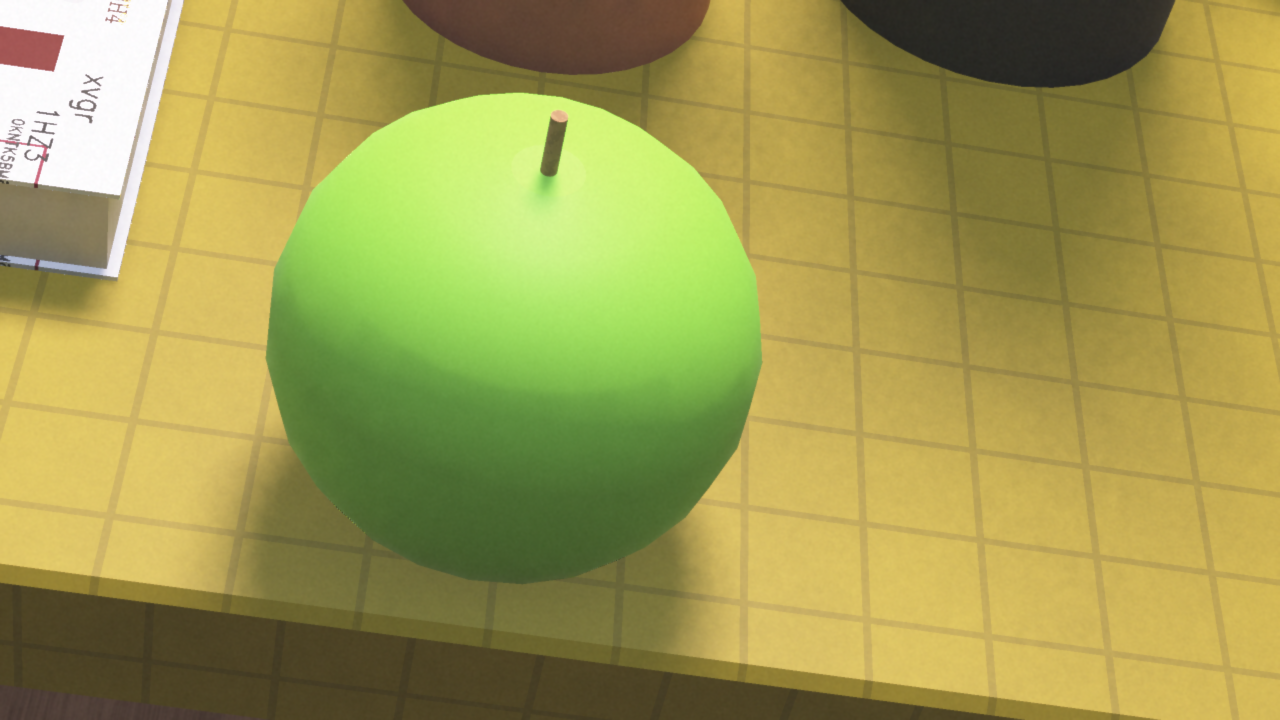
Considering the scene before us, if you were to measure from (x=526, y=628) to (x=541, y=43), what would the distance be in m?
0.131

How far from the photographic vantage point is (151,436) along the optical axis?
0.381 meters

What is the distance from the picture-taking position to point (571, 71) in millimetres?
458

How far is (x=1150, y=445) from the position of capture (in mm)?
418

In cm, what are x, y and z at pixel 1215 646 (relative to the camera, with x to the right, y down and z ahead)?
(9.2, 4.6, 39.0)

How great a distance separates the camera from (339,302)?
1.097ft

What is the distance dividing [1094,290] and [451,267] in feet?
0.517

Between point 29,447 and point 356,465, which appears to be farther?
point 29,447

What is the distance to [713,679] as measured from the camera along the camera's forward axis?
371 mm

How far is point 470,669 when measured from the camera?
0.371 meters

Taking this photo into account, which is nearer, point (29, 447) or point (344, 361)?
point (344, 361)

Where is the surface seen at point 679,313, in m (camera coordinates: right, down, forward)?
(0.005, -0.006, 0.336)

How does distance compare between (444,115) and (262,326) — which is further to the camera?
(262,326)

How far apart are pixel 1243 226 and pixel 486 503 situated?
0.193 m

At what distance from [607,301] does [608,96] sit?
133 millimetres

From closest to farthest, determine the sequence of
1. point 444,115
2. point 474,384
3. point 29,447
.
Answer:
1. point 474,384
2. point 444,115
3. point 29,447

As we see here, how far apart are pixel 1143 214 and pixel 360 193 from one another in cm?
18.0

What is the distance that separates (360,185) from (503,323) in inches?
1.28

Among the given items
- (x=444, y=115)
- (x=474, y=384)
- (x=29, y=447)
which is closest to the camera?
(x=474, y=384)

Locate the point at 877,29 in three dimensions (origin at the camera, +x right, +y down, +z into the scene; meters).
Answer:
(0.047, -0.066, 0.484)

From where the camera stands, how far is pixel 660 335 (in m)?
0.333

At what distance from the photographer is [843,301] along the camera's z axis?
1.410ft

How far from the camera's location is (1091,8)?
18.45 inches
